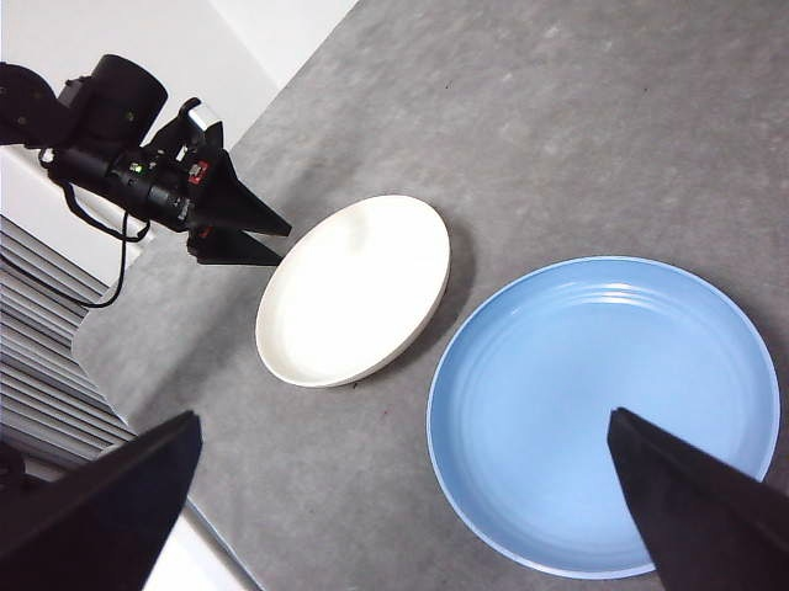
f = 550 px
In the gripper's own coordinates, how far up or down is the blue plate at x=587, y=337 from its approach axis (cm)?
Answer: down 9 cm
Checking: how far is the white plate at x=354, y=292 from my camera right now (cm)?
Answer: 50 cm
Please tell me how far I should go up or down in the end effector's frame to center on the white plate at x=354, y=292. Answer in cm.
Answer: down 11 cm
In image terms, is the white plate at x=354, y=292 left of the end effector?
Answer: yes
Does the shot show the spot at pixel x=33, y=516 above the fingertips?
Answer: no
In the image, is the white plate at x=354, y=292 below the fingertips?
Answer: no
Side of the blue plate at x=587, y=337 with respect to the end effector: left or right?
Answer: right
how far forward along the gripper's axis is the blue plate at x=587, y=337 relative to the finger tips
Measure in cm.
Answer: 22 cm
